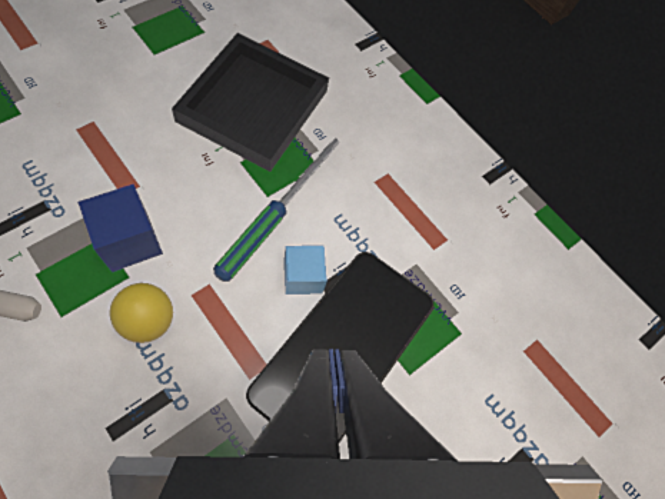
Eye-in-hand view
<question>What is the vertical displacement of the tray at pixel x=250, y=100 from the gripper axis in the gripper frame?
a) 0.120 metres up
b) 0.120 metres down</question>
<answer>a</answer>
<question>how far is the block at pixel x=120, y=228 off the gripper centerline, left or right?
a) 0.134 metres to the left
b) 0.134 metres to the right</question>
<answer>a</answer>
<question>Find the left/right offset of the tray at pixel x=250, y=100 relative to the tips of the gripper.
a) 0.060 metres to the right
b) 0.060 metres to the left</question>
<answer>b</answer>
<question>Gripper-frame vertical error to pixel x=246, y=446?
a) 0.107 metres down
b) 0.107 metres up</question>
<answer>a</answer>
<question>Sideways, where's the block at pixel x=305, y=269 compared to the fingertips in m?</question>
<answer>0.012 metres to the left</answer>
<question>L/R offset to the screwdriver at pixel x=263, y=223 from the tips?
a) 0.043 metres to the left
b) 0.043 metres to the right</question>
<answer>a</answer>
